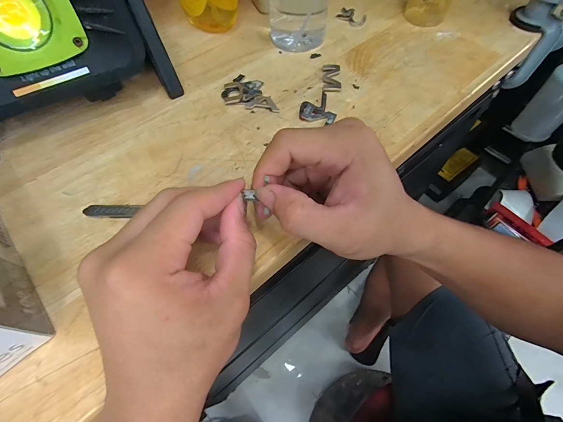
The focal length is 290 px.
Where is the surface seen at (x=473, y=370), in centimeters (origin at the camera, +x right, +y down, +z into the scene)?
(29.6, 24.5, 44.8)

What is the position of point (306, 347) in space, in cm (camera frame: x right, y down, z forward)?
(8.4, 45.1, 96.4)

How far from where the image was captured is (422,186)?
3.861 feet

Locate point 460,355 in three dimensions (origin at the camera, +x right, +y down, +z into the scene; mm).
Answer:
(283, 229, 461)

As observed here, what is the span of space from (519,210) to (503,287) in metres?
0.564

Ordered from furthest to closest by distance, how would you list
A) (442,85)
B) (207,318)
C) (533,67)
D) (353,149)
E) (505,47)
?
1. (533,67)
2. (505,47)
3. (442,85)
4. (353,149)
5. (207,318)

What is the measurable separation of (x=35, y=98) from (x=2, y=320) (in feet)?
0.636

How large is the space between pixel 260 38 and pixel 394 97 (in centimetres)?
18.2

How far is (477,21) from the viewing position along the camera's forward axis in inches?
14.65

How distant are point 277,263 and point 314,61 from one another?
251 mm

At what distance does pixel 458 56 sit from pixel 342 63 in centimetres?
13.6

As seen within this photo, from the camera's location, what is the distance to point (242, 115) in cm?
29.9

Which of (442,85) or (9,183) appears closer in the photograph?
(9,183)

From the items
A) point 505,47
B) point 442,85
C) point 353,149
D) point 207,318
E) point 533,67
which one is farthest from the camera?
point 533,67

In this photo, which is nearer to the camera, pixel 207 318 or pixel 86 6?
pixel 207 318

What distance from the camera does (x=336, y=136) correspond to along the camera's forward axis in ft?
0.549

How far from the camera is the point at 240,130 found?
0.290 m

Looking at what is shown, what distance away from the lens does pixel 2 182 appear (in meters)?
0.262

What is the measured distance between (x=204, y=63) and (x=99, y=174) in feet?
0.578

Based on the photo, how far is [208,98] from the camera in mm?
313

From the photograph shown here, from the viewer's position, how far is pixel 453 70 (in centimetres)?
32.7

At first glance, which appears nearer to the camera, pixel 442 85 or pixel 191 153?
pixel 191 153

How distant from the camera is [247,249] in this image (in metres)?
0.167
